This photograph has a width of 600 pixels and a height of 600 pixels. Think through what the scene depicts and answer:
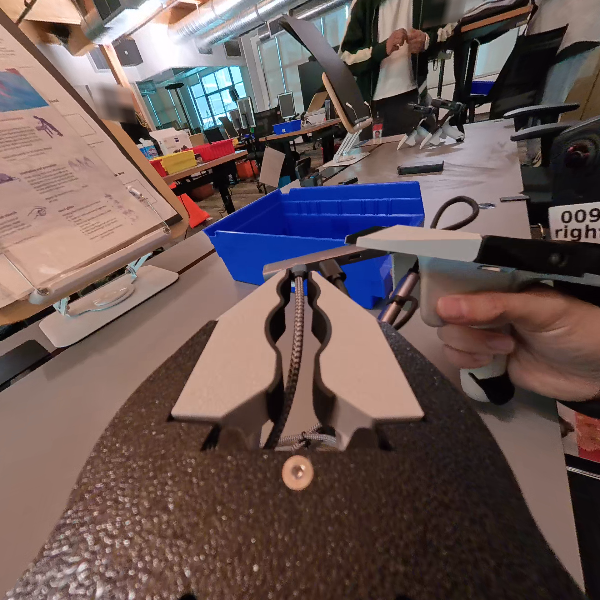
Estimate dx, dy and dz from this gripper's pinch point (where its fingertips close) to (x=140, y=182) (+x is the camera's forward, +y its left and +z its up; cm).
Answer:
(29.6, 28.4, 19.5)

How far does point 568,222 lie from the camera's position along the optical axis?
181 millimetres

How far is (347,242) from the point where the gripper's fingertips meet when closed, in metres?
0.049

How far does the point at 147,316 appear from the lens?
424 millimetres

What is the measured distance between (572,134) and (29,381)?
2.048ft

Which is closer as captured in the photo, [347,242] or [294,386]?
[294,386]

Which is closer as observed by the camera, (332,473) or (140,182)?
(332,473)

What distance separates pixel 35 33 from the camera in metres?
4.802

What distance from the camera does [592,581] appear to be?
16.5cm

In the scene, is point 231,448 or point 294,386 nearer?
point 231,448

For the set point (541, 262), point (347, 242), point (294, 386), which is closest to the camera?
point (294, 386)

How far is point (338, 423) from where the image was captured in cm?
7.2

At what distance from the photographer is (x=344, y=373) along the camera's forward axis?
2.98 inches

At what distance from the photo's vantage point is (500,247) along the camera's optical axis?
0.134m

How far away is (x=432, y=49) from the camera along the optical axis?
190.2 centimetres

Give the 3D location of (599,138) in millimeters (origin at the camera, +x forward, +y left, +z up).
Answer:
(153, -182, 98)

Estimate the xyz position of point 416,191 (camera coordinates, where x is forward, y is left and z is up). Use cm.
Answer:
(39.3, -18.1, 16.9)

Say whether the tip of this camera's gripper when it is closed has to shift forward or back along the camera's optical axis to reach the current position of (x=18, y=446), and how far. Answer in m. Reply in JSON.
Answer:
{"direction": "forward", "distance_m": 0.114}

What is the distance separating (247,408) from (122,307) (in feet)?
1.644

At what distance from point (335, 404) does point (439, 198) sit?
670 millimetres

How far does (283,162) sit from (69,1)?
5179 mm

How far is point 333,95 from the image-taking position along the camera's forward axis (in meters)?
0.968

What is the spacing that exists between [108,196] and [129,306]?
0.186 m

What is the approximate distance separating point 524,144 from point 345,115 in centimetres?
122.8

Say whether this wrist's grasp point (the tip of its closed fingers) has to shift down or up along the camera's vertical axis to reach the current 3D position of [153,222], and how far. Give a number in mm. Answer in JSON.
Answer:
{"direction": "up", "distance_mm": 122}

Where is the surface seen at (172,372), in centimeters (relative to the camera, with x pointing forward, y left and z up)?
(7.5, 3.8, -2.2)

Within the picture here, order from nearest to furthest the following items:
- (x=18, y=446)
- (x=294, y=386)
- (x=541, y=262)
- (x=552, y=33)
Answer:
(x=294, y=386), (x=541, y=262), (x=18, y=446), (x=552, y=33)
